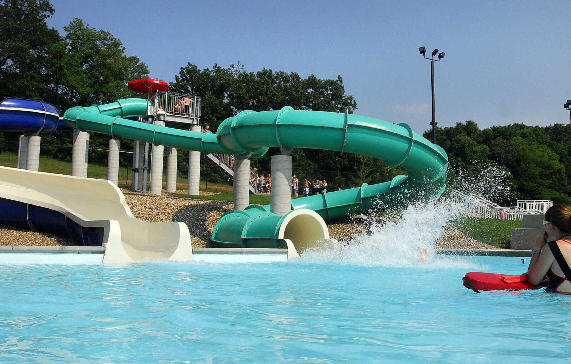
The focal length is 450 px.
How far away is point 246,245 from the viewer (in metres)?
11.0

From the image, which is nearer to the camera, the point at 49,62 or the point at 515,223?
the point at 515,223

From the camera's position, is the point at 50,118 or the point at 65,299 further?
the point at 50,118

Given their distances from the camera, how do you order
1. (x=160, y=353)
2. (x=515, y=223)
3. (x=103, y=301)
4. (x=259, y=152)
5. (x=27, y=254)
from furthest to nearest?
(x=515, y=223) → (x=259, y=152) → (x=27, y=254) → (x=103, y=301) → (x=160, y=353)

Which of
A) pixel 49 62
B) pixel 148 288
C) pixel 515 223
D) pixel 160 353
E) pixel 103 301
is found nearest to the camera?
pixel 160 353

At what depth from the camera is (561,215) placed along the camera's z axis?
13.4ft

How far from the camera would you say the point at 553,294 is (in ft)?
14.1

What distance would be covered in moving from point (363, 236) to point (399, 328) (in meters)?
8.81

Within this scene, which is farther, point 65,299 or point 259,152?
point 259,152

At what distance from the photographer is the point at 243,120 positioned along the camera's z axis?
39.1 ft

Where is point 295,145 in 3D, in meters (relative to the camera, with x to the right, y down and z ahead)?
(0.25, -0.93, 11.40)

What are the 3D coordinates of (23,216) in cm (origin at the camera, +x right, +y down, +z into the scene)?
(-690, 89, 1176)

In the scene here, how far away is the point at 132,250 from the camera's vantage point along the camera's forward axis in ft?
30.0

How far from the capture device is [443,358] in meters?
2.59

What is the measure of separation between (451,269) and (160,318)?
589 cm

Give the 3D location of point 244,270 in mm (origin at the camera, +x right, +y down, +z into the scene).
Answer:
(-649, 1407, 7078)

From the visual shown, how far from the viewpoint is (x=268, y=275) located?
21.4ft

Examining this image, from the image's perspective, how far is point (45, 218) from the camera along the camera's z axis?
11789mm

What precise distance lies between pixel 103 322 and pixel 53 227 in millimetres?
9751

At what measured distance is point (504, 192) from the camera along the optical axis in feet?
132

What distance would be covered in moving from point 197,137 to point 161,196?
3232mm

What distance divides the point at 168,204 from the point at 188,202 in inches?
35.2

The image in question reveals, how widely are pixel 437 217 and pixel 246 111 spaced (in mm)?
6353
